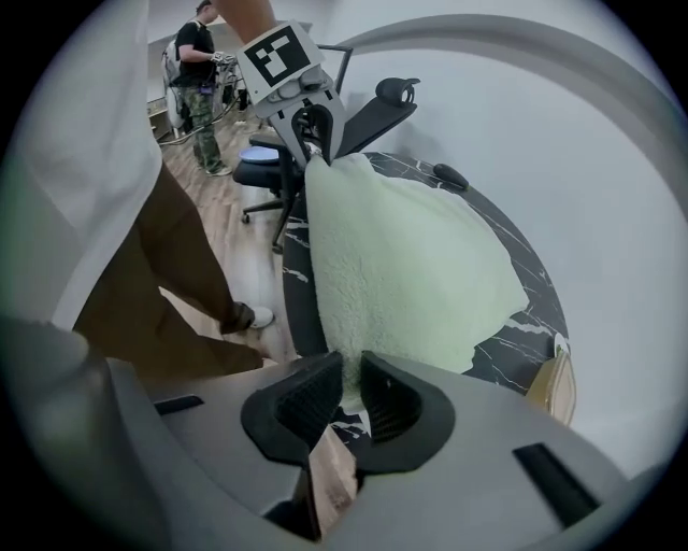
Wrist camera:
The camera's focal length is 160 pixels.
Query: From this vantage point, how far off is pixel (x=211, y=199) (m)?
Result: 1.073 m
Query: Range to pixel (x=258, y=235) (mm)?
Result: 1000 mm
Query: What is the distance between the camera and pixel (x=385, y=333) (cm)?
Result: 11.7 cm
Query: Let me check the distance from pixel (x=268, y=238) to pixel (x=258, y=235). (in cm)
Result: 7.9 cm
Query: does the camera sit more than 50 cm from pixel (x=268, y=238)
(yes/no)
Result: yes
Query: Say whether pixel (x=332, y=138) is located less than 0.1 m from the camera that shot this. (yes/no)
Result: no
